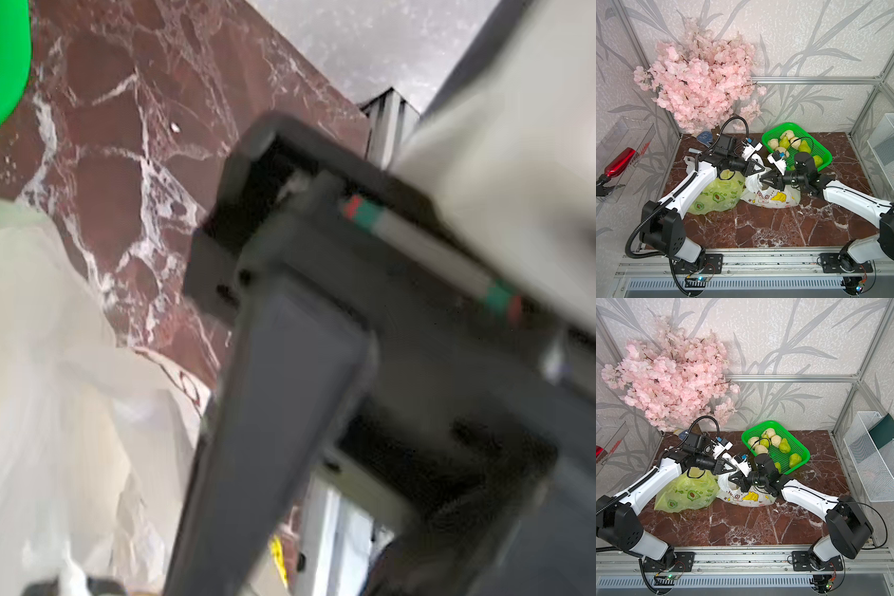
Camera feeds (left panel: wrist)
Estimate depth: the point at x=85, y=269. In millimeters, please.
Roughly 413 mm.
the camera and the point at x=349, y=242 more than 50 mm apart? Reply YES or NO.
YES.
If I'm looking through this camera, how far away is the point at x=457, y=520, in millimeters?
Roughly 141 mm.
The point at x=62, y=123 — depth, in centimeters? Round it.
Roughly 44 cm.
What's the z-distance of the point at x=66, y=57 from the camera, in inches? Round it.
Roughly 18 in.
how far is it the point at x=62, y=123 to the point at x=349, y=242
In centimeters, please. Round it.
Roughly 36 cm.
